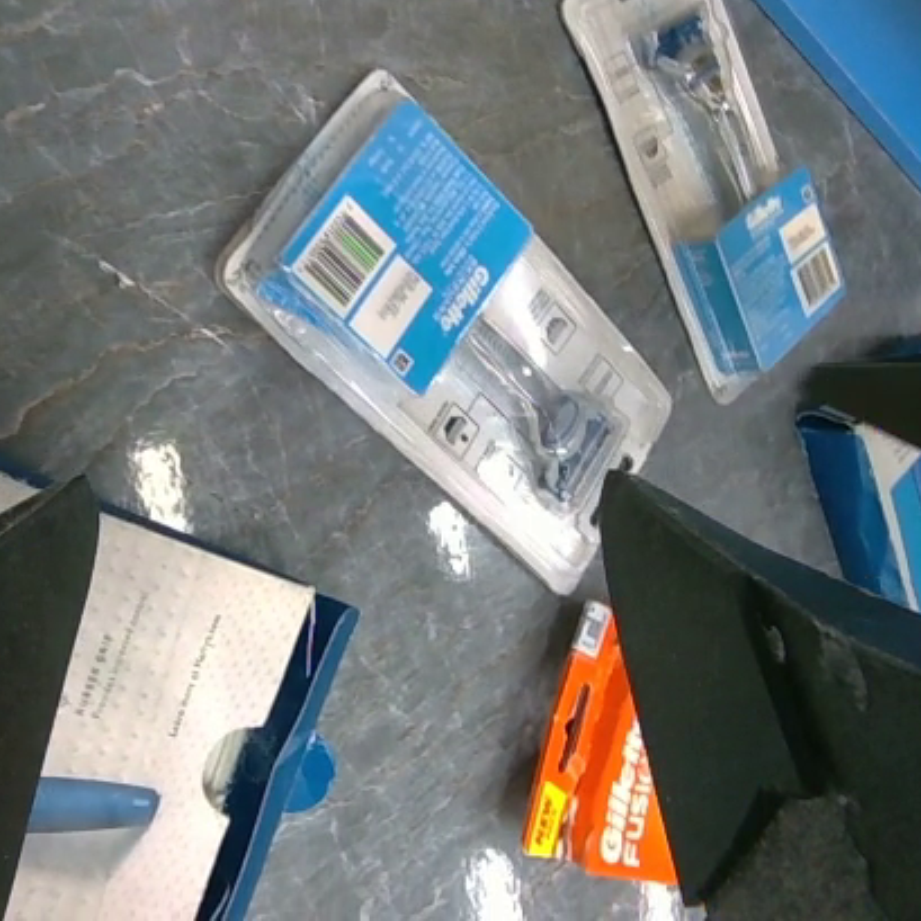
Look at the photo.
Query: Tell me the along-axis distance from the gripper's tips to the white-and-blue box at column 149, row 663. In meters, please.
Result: About 0.013 meters
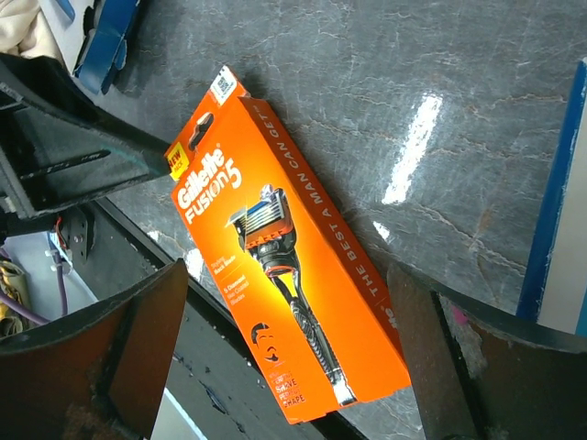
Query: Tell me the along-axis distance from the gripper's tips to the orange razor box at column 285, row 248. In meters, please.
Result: About 0.037 meters
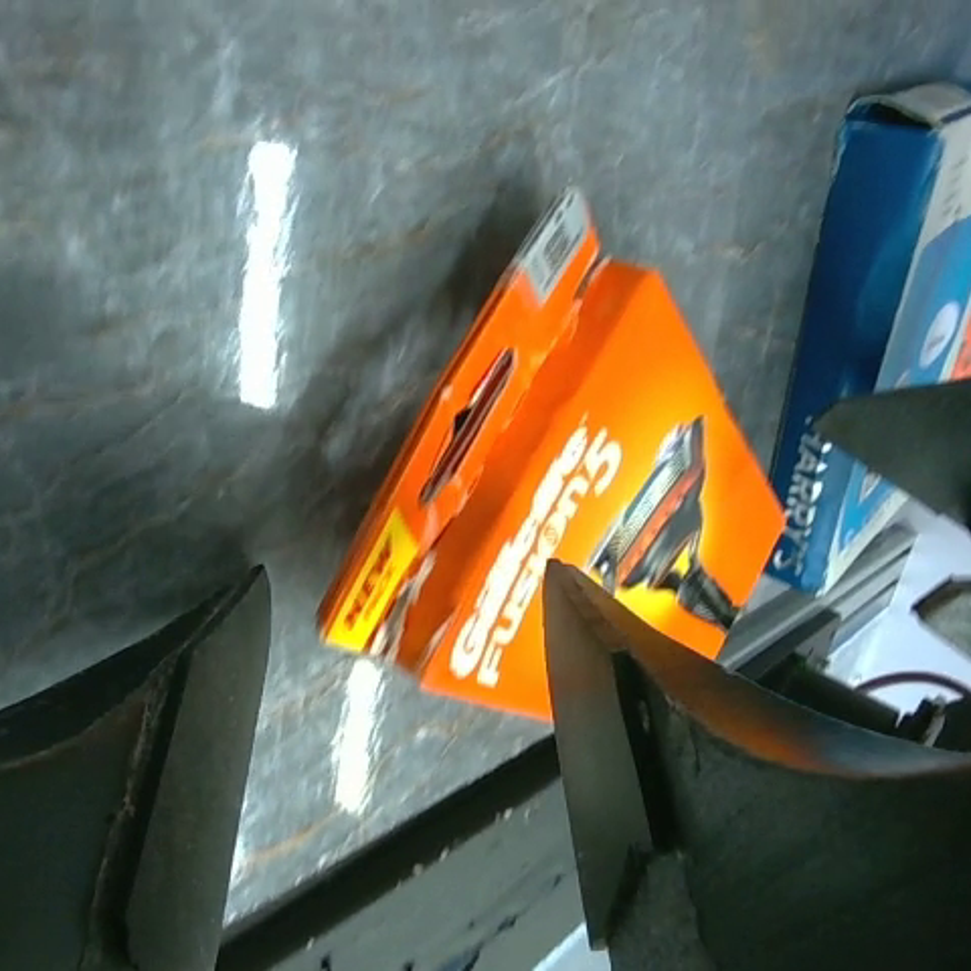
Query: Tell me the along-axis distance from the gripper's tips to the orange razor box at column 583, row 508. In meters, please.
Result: About 0.035 meters
